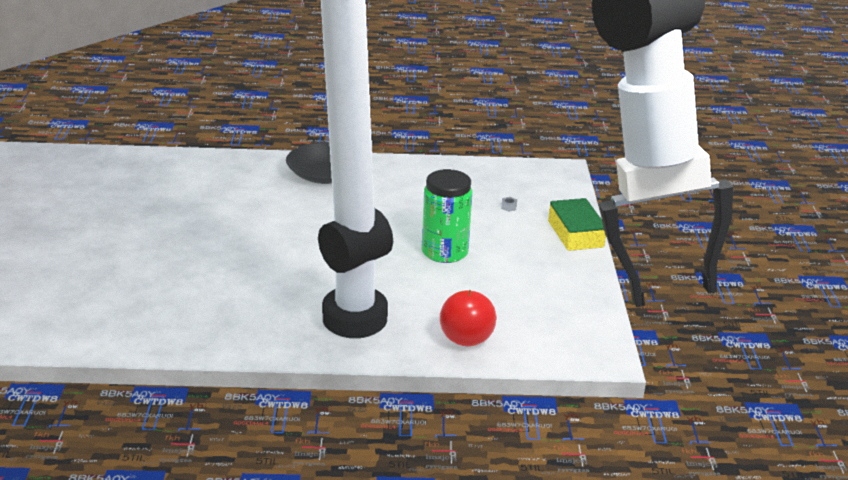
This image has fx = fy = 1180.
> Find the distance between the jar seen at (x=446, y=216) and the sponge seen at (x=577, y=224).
about 0.23 meters
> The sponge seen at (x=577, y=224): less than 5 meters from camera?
yep
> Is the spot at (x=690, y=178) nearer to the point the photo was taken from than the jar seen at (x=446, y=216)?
yep
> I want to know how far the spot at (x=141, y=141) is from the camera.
about 3.93 meters
